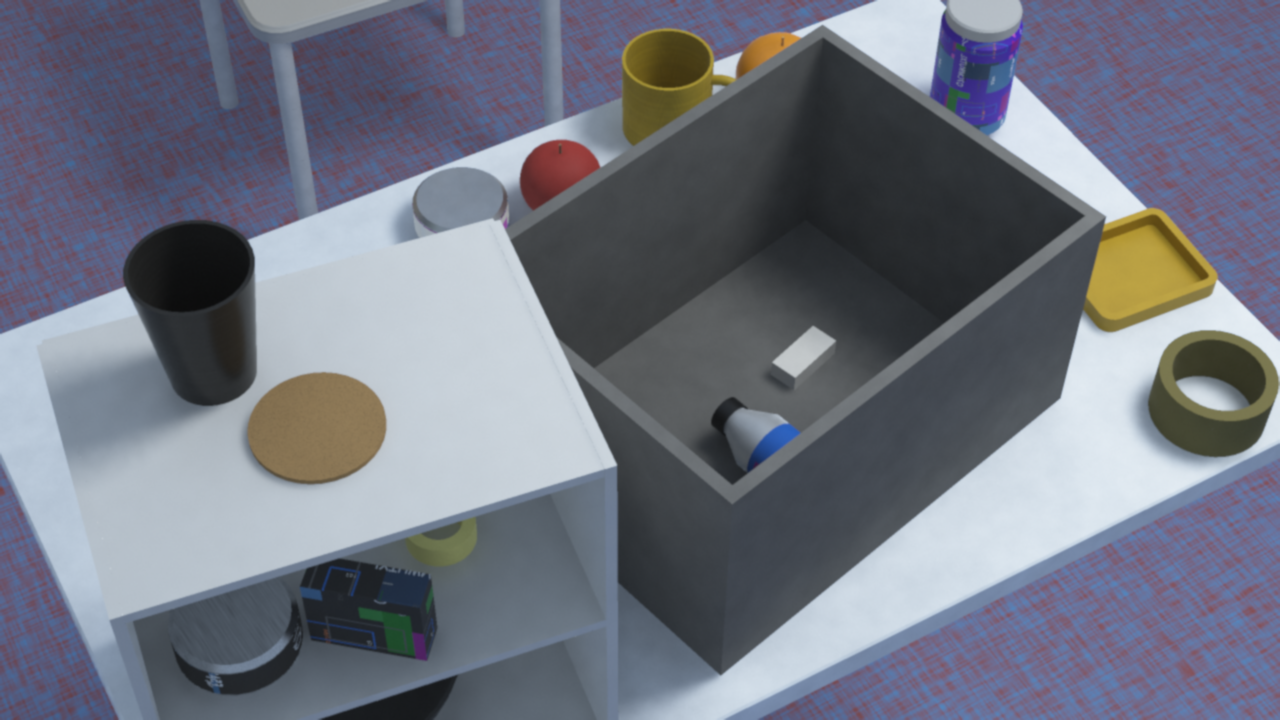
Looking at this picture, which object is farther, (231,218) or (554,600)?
(231,218)

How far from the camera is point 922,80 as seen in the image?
202.6cm

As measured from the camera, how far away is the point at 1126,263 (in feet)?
6.133

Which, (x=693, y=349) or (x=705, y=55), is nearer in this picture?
(x=693, y=349)

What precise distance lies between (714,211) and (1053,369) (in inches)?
12.23

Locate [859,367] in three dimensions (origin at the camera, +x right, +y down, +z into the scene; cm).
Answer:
(18.7, 0.6, 179.0)

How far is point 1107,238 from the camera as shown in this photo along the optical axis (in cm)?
188.7

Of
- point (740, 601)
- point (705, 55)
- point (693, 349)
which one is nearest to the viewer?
point (740, 601)

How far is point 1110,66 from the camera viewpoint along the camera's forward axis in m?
3.318

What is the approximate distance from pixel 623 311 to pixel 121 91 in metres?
1.738

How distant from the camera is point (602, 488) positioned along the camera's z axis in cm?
131.3

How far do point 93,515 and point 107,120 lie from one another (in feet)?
6.797

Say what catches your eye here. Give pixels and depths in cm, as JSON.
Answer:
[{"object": "tray", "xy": [1144, 271], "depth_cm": 186.3}, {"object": "block", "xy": [803, 357], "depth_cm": 177.5}]

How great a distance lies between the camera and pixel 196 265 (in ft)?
4.296

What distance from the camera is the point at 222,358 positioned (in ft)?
4.213

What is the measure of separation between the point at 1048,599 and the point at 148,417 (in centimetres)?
161.0

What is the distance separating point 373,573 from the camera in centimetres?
136.5

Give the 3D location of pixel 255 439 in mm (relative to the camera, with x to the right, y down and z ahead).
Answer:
(-237, 49, 1300)
